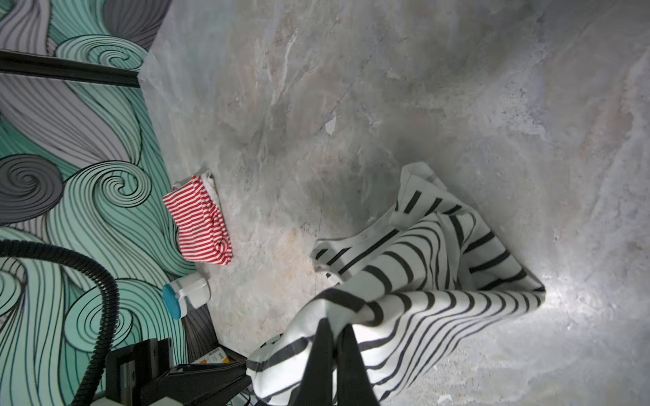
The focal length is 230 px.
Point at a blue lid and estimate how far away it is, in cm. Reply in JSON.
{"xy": [170, 299], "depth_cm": 55.0}
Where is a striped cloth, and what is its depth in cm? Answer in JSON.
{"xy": [193, 202], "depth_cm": 49.9}
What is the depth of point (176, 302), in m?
0.54
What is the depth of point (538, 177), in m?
0.17
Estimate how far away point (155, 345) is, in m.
0.19
